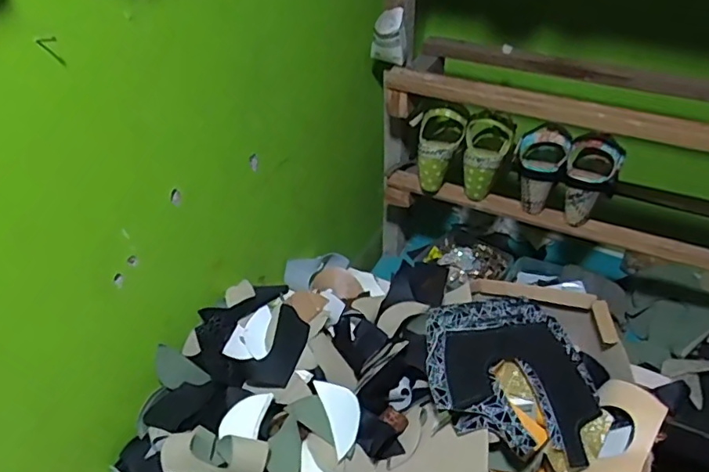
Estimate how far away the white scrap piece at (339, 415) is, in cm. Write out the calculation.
Edges: (315, 380), (342, 459)
Real size ≈ 10.5 cm
Size in the image = √((342 - 315)² + (459 - 380)²) = 83 px
Focal length ≈ 550 px
Depth = focal length × real size / size in the image = 550 × 10.5 / 83 = 69.6 cm
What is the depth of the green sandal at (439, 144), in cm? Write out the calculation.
Edges: (447, 105), (425, 193)
Real size ≈ 15.7 cm
Size in the image = √((447 - 425)² + (193 - 105)²) = 91 px
Depth = focal length × real size / size in the image = 550 × 15.7 / 91 = 94.9 cm
